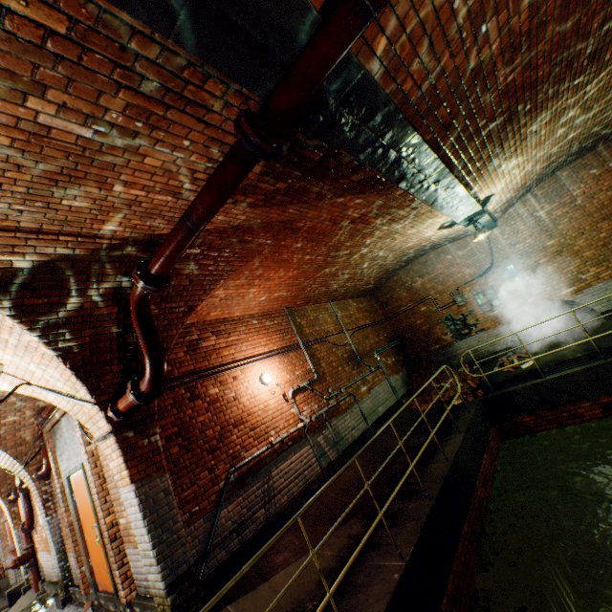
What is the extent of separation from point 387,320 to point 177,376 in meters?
9.00

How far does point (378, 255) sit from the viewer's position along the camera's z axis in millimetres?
8711

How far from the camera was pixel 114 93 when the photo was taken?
191 cm

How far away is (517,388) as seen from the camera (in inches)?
316

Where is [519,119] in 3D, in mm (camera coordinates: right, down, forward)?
(3350, -2931, 4797)

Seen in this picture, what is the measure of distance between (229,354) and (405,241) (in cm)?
553

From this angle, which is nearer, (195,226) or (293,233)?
(195,226)

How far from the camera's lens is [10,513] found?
9852mm

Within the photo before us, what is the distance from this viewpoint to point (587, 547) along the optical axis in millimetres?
7500

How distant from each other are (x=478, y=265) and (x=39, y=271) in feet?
36.8

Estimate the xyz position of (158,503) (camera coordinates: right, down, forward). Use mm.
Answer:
(-1971, 2634, 4082)

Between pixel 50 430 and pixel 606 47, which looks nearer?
pixel 606 47

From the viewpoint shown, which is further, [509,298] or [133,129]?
[509,298]

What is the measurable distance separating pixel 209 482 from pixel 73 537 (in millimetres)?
3775

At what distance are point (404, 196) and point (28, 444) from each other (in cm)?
957

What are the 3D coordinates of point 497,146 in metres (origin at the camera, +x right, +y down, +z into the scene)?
(3.24, -2.69, 5.17)

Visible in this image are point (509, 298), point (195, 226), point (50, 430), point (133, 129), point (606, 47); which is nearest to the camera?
point (133, 129)

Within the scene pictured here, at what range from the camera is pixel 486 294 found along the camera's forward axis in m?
10.1

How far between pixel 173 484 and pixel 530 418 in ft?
28.0

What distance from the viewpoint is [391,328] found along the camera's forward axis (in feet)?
40.5

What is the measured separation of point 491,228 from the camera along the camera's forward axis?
9688mm

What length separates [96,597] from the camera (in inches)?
223

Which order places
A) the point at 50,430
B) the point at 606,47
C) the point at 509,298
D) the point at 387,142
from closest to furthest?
the point at 387,142, the point at 606,47, the point at 50,430, the point at 509,298
